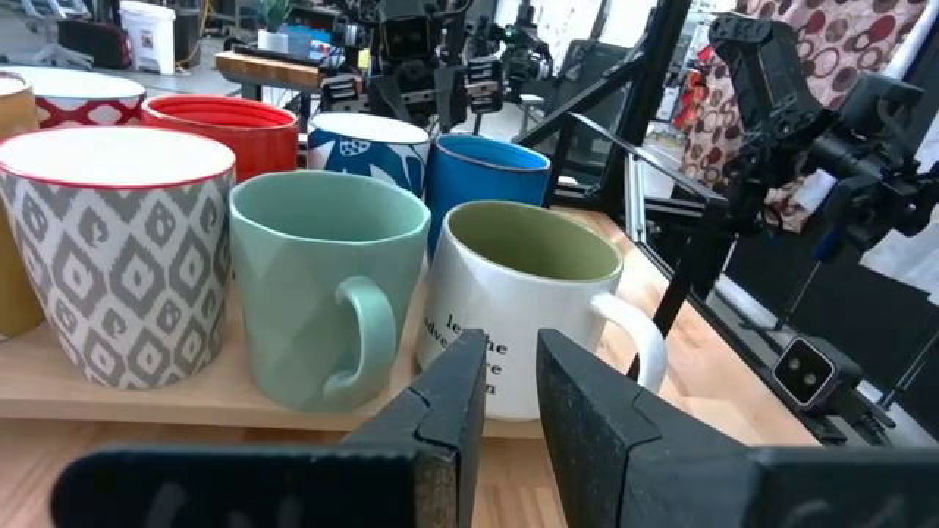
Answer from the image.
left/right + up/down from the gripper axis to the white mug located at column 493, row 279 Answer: Left by 0.1 centimetres, down by 2.2 centimetres
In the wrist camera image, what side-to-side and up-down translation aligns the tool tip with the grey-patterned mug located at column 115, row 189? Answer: Left by 14.2 centimetres, up by 2.3 centimetres
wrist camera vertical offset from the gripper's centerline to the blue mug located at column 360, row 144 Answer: Up by 2.7 centimetres
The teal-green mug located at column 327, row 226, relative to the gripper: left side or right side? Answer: Left
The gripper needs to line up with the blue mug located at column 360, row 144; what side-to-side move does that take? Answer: Left by 8.1 centimetres
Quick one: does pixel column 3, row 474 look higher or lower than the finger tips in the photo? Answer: Lower
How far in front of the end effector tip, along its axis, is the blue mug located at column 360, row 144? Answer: 20.6 centimetres
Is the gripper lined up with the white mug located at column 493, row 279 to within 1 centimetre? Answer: Nope
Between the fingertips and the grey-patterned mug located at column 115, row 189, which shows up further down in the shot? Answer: The fingertips
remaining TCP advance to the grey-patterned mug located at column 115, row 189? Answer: 7.5 centimetres
